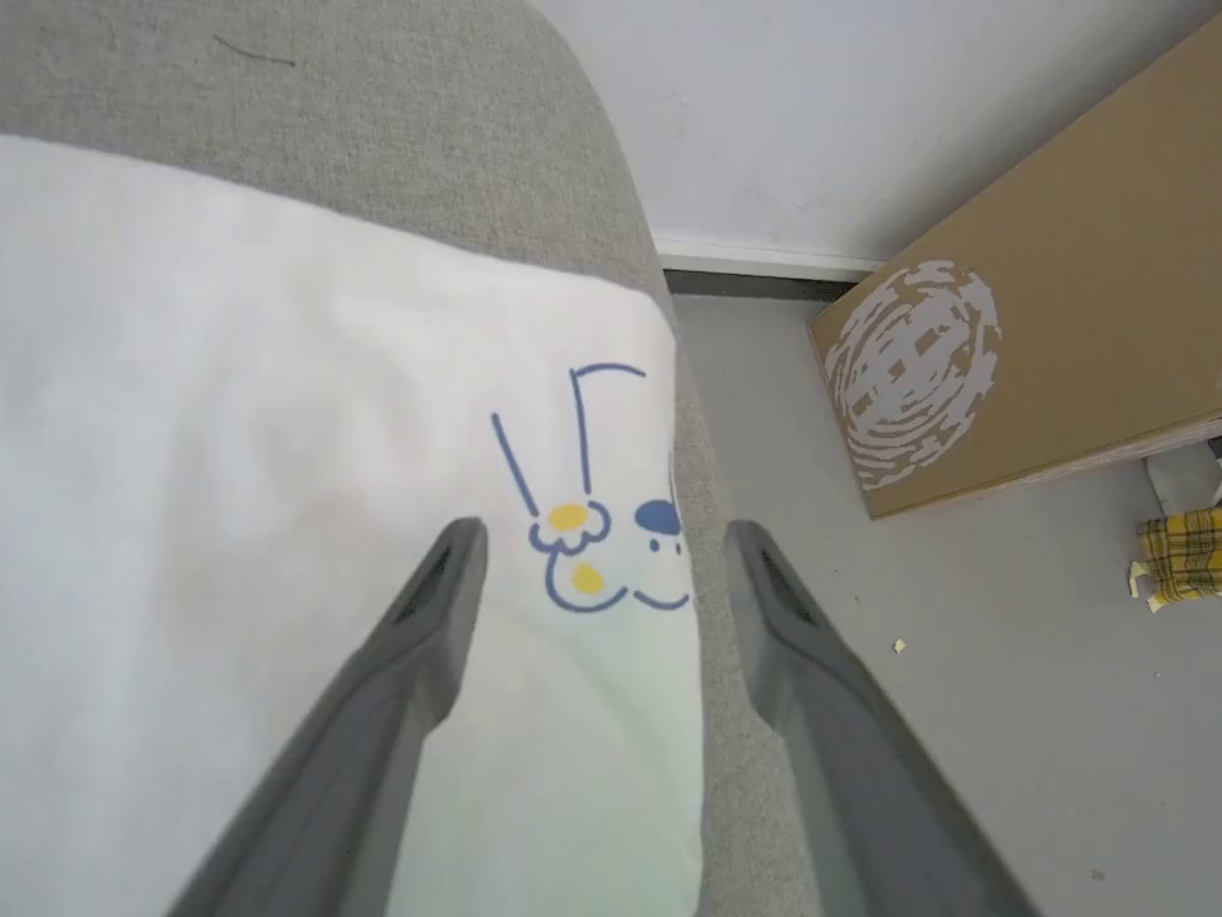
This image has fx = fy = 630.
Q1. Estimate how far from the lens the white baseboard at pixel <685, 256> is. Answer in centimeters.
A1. 62.3 centimeters

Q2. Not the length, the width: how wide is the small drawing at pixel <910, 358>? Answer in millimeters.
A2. 170 millimeters

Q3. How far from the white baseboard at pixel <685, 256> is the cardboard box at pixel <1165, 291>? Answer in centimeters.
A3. 38.3 centimeters

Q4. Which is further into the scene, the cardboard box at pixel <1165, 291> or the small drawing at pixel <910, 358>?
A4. the small drawing

